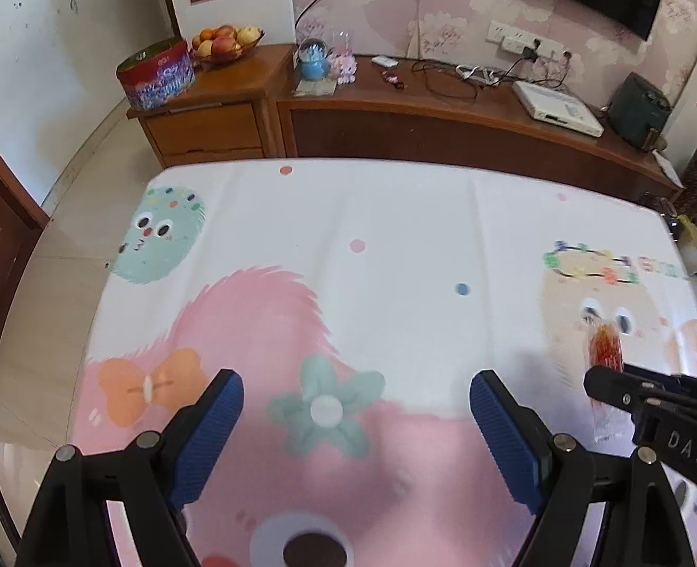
1. is there a packet here
yes
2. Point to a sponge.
I can't spot any sponge.
